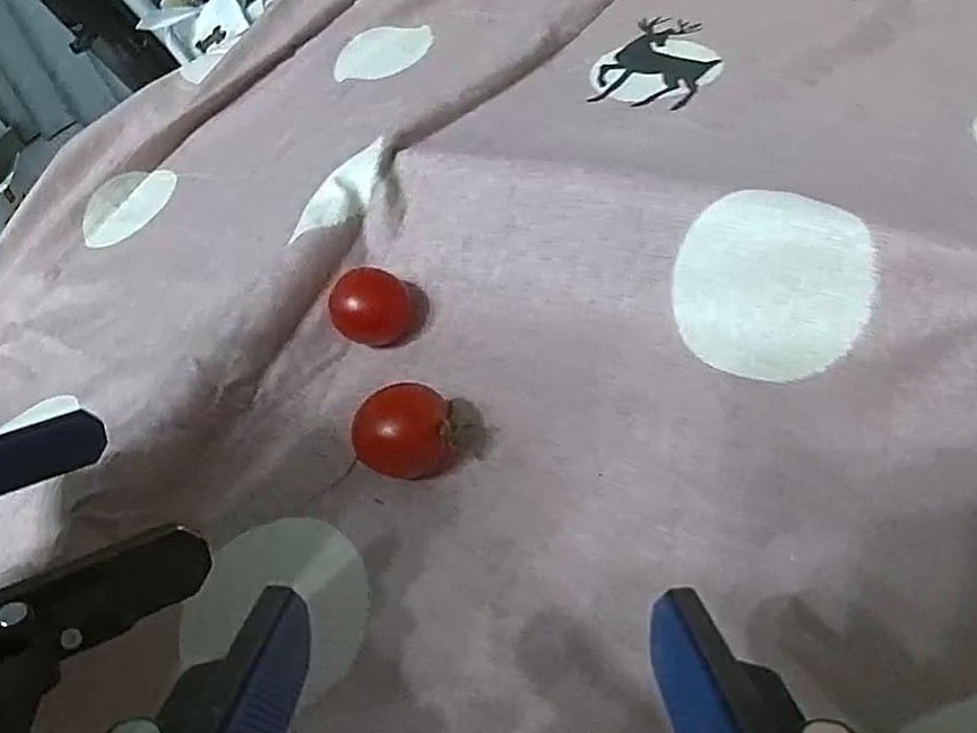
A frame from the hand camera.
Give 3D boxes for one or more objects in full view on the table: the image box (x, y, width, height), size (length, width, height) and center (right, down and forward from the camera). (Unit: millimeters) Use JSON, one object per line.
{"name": "red tomato", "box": [351, 382, 105, 98], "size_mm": [32, 23, 22], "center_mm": [-25, 22, 213]}
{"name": "red tomato", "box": [328, 267, 88, 80], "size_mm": [30, 21, 21], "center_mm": [-42, -21, 253]}

